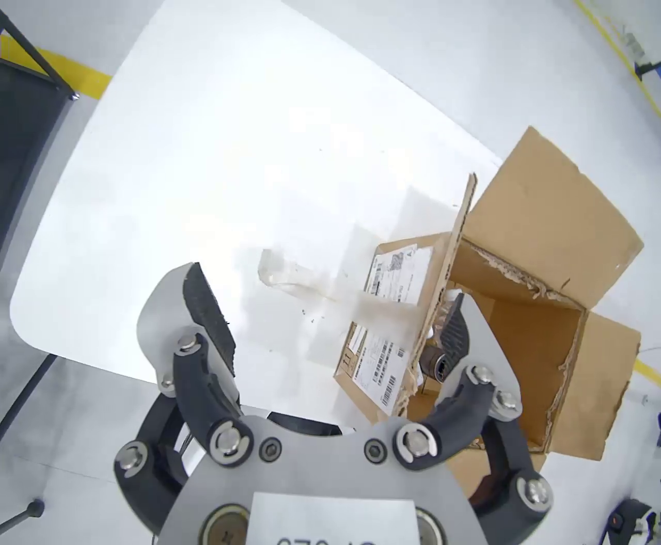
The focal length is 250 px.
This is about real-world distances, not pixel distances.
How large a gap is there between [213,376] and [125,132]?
38.8cm

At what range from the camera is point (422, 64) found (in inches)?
44.99

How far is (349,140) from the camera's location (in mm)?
400

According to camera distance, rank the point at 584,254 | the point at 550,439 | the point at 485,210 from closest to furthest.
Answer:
the point at 485,210, the point at 584,254, the point at 550,439

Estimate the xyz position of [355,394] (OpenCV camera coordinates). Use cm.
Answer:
(4.5, 15.3, 32.5)

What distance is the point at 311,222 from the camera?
38.7 centimetres

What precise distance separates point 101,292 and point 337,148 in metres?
0.395

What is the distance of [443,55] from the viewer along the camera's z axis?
1174 millimetres

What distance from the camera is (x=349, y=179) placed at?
40.4cm

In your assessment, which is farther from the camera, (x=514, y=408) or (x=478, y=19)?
(x=478, y=19)

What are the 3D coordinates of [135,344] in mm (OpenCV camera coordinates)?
(-248, 88, 318)

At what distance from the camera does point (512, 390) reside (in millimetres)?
81

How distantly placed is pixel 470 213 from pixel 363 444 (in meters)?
0.273

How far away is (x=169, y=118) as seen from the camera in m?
0.320

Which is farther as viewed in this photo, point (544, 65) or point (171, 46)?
point (544, 65)

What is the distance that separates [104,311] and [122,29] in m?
1.127

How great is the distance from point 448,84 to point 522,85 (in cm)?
57.5

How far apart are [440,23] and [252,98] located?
4.920 feet

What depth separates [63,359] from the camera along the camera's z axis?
0.805 m

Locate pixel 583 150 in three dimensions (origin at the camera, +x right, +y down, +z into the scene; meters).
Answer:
(1.781, -0.869, 1.518)

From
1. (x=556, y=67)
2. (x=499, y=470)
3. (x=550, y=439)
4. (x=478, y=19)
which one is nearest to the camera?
(x=499, y=470)

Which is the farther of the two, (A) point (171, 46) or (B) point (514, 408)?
(A) point (171, 46)

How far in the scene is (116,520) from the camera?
854 mm
